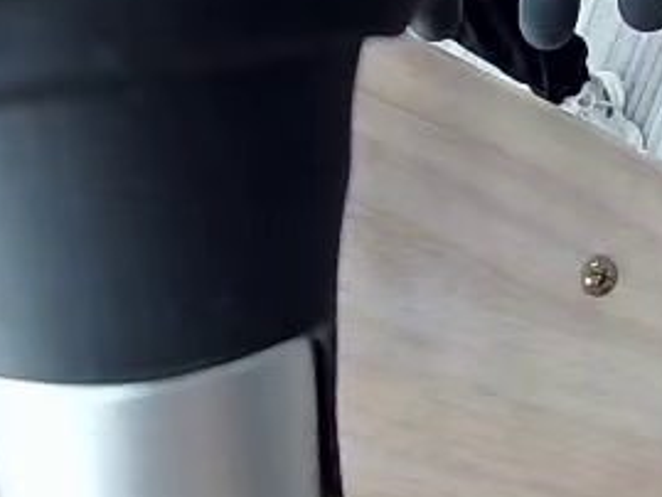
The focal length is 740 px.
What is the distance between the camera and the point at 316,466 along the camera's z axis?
2.76 inches

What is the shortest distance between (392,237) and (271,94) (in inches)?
5.47

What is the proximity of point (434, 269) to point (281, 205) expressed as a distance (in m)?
0.140

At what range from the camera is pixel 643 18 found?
0.166 metres

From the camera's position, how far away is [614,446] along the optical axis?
21.1 centimetres

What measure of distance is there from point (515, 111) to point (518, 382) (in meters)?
0.076

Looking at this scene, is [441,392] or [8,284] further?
[441,392]

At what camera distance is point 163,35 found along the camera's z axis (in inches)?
1.98

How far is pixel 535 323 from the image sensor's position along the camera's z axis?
203mm

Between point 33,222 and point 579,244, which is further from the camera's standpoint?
point 579,244

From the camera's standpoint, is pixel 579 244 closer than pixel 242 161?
No

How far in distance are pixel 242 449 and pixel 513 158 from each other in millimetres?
155

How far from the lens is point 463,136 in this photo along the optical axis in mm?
196

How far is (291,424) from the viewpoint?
0.066 meters

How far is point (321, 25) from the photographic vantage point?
56mm

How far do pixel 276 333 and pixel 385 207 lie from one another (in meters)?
0.132

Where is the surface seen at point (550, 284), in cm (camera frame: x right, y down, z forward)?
(6.3, 1.1, 20.4)

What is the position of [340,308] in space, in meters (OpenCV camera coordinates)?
(0.003, 0.016, 0.190)

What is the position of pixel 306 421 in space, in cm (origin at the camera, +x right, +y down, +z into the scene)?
(-0.2, 1.6, 6.7)

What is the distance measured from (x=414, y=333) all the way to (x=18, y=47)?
0.153 metres

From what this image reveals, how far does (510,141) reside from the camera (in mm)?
200
